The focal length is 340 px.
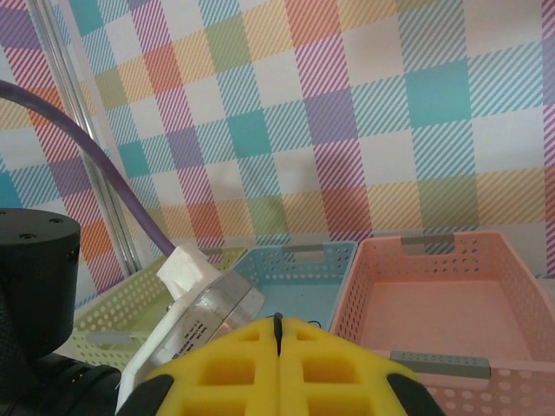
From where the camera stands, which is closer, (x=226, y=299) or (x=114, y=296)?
(x=226, y=299)

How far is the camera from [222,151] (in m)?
0.736

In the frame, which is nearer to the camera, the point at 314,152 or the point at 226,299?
the point at 226,299

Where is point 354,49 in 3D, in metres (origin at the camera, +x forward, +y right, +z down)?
(0.558, 0.133, -0.263)

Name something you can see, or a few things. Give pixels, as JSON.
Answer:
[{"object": "thick purple arm cable", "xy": [104, 165]}]

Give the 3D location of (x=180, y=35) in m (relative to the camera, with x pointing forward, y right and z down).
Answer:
(0.691, -0.189, -0.354)

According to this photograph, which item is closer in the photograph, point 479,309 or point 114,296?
point 479,309

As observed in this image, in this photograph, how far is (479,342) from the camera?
41.1cm

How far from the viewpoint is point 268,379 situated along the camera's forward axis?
63 millimetres

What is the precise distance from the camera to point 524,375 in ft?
0.899

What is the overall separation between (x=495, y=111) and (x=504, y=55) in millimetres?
76

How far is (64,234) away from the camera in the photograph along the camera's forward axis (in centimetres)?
15.8

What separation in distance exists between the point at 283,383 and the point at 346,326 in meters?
0.380

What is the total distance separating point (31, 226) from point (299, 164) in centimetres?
54.1

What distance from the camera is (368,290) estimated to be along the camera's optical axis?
0.552 metres

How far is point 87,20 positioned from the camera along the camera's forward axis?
785mm

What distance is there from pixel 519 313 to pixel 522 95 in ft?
0.991

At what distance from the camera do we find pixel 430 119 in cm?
54.2
